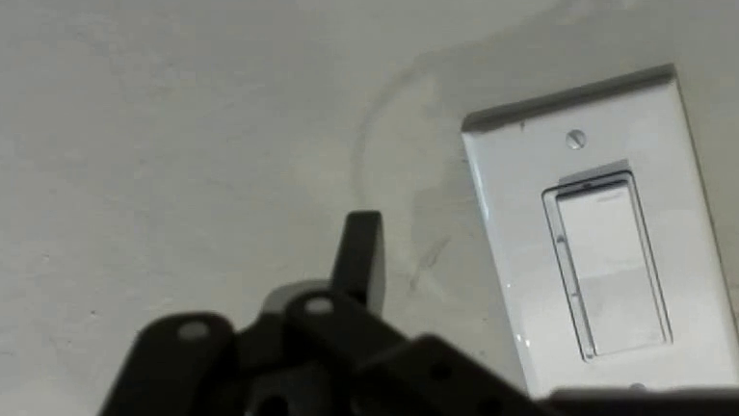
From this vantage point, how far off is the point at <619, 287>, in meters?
Approx. 0.252 m
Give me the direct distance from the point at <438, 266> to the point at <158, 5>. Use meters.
Approx. 0.147 m
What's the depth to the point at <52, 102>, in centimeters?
Approx. 29.3 cm
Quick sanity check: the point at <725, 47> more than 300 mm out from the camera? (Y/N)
N
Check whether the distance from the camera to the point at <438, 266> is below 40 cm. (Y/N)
Y
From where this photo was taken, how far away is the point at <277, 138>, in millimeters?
Approx. 278 mm
